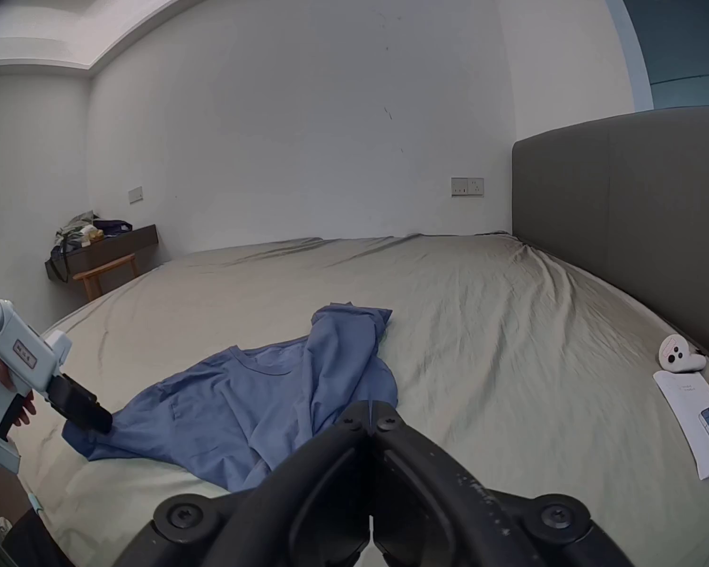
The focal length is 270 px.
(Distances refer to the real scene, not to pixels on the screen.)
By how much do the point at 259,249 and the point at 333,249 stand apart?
1.427 feet

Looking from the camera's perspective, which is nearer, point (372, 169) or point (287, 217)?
point (372, 169)

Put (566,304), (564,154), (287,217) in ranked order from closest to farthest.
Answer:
(566,304) → (564,154) → (287,217)

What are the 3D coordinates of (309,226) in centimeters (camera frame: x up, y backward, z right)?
(31.2, -144.4, -24.8)

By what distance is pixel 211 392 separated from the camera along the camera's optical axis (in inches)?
14.23

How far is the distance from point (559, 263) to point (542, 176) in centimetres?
39.0

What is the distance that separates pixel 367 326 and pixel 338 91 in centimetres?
129.2

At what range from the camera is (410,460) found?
6.4 centimetres

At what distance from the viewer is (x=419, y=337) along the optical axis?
47.0cm

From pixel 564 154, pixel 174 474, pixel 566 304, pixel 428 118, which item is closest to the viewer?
pixel 174 474

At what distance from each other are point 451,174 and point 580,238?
75.5cm

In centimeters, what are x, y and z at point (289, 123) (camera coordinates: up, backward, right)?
(85.8, -125.6, -36.5)

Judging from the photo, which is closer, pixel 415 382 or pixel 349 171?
pixel 415 382

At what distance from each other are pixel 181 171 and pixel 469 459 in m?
1.940

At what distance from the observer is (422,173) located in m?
1.271

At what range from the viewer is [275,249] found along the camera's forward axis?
50.87 inches

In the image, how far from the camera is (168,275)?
1097 mm

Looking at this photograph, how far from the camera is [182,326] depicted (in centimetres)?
58.7

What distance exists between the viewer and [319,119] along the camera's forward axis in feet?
4.047

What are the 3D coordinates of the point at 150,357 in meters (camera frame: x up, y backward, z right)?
(-0.154, -0.455, -0.441)

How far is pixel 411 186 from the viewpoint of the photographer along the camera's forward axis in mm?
1303

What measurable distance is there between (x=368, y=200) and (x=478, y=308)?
967mm

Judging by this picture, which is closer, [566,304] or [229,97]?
[566,304]
